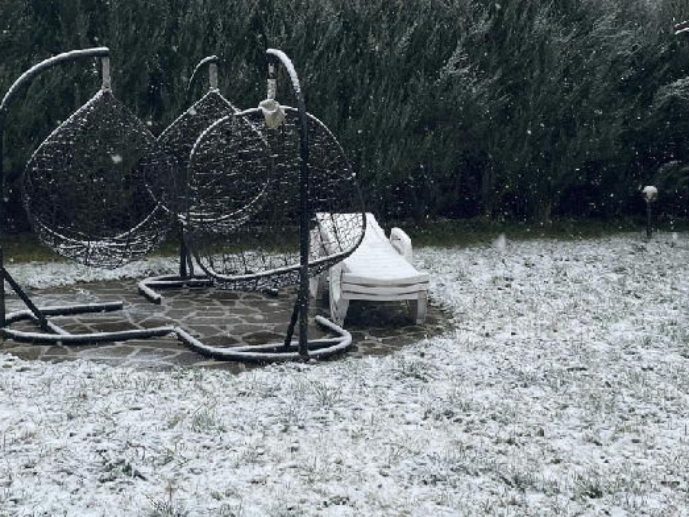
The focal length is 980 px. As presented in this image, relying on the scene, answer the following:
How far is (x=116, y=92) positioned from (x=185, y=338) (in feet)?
14.8

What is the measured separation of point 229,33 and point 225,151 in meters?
3.84

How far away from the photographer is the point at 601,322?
7.50 metres

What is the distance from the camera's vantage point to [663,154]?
12.9m

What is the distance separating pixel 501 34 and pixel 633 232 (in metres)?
3.06

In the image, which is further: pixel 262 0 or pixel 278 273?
pixel 262 0

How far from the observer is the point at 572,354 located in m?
6.56

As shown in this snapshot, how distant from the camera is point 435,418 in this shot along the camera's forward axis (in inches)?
207

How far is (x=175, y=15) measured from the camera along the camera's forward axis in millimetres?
10606

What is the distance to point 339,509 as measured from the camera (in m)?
4.10

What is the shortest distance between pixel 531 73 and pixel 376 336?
19.8 ft

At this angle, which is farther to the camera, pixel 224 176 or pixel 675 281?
pixel 675 281

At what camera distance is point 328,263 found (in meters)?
6.47

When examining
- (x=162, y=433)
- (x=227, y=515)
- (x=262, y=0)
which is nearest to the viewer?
(x=227, y=515)

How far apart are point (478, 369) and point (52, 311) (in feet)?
10.6

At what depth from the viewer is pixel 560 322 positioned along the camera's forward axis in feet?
24.6

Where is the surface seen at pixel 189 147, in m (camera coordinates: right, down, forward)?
(-1.26, -0.90, 7.96)

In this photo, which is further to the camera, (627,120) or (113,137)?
(627,120)

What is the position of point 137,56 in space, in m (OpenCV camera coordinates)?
(-2.19, -2.14, 10.35)

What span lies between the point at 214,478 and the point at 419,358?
2.32m

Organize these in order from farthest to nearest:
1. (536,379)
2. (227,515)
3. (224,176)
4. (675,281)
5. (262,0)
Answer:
(262,0)
(675,281)
(224,176)
(536,379)
(227,515)

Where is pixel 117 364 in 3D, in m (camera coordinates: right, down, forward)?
(-1.41, 0.65, 6.24)

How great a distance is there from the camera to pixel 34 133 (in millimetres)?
9999
